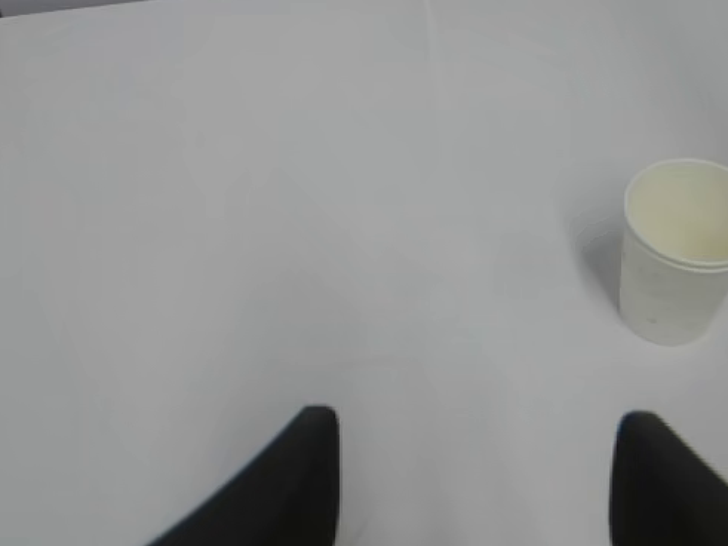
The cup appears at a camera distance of 355mm.
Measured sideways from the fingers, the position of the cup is 106mm to the right.
